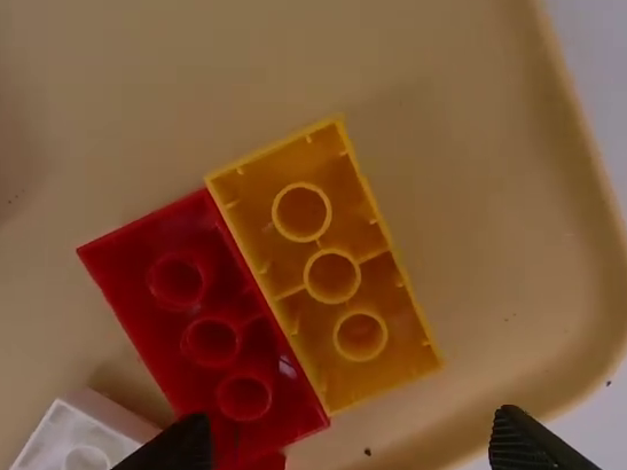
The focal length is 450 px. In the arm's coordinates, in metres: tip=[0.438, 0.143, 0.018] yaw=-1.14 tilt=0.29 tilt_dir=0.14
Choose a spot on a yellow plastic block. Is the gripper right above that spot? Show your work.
Yellow plastic block: at (297, 204)
Spot straight below the gripper: (347, 395)
Gap right in the picture ≈ -0.011 m
Gap up in the picture ≈ 0.047 m
Picture right, in the arm's axes = (cos(yaw), sin(yaw)) = (cos(-1.14), sin(-1.14)) = (0.418, -0.909)
Picture up, in the arm's axes = (-sin(yaw), cos(yaw)) = (0.909, 0.418)
Move = gap right × picture right + gap up × picture up = -0.011 × (0.418, -0.909) + 0.047 × (0.909, 0.418) = (0.038, 0.030) m
Target = tip + move = (0.438, 0.143) + (0.038, 0.030) = (0.476, 0.173) m
Length of the move = √(0.038² + 0.030²) = 0.048 m
Lined up (within 0.02 m)? 0.048 ≥ 0.02, so no
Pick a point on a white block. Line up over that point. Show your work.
White block: at (85, 432)
Spot straight below the gripper: (347, 395)
Gap right in the picture ≈ -0.072 m
Gap up in the picture ≈ -0.014 m
Picture right, in the arm's axes = (cos(yaw), sin(yaw)) = (cos(-1.14), sin(-1.14)) = (0.418, -0.909)
Picture up, in the arm's axes = (-sin(yaw), cos(yaw)) = (0.909, 0.418)
Move = gap right × picture right + gap up × picture up = -0.072 × (0.418, -0.909) + (-0.014) × (0.909, 0.418) = (-0.043, 0.060) m
Target = tip + move = (0.438, 0.143) + (-0.043, 0.060) = (0.395, 0.203) m
Length of the move = √((-0.043)² + 0.060²) = 0.074 m
Already lined up (within 0.02 m)? 0.074 ≥ 0.02, so no
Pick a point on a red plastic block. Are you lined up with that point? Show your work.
Red plastic block: at (187, 302)
Spot straight below the gripper: (347, 395)
Gap right in the picture ≈ -0.038 m
Gap up in the picture ≈ 0.025 m
Picture right, in the arm's axes = (cos(yaw), sin(yaw)) = (cos(-1.14), sin(-1.14)) = (0.418, -0.909)
Picture up, in the arm's axes = (-sin(yaw), cos(yaw)) = (0.909, 0.418)
Move = gap right × picture right + gap up × picture up = -0.038 × (0.418, -0.909) + 0.025 × (0.909, 0.418) = (0.007, 0.045) m
Target = tip + move = (0.438, 0.143) + (0.007, 0.045) = (0.445, 0.188) m
Length of the move = √(0.007² + 0.045²) = 0.046 m
Lined up (within 0.02 m)? 0.046 ≥ 0.02, so no
